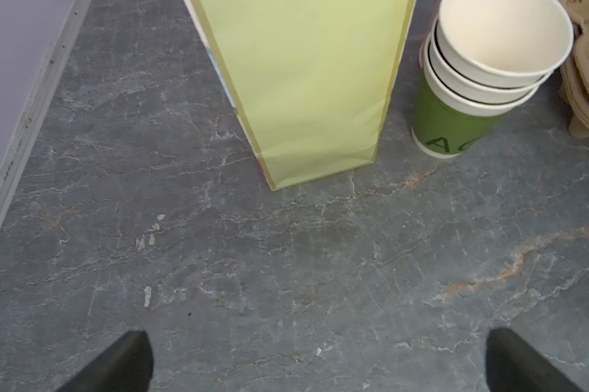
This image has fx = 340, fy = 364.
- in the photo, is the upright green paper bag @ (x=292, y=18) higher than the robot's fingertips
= yes
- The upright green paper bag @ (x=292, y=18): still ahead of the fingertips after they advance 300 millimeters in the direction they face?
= no
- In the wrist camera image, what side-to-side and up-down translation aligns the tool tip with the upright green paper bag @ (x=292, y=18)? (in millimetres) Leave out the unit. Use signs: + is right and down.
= [-7, -71]
